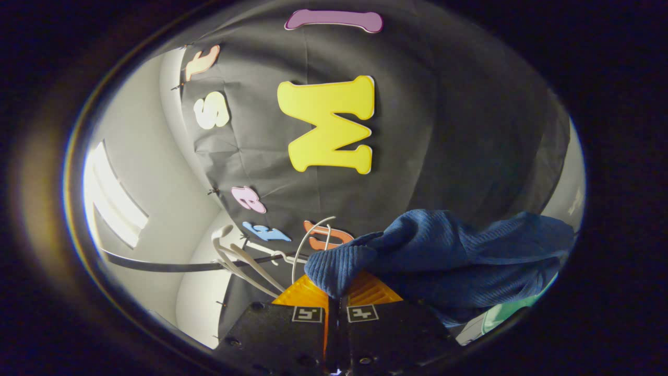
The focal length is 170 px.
Question: Depth comparison between point column 273, row 204 and point column 437, row 224: which is farther?
Answer: Point column 273, row 204.

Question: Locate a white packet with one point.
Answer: White packet not visible.

Question: Where in the image can you see the blue garment?
Answer: column 443, row 255

Question: depth from camera for point column 445, row 251
I need it in centimetres. Roughly is fine. Spell it out.
Answer: Eleven centimetres.

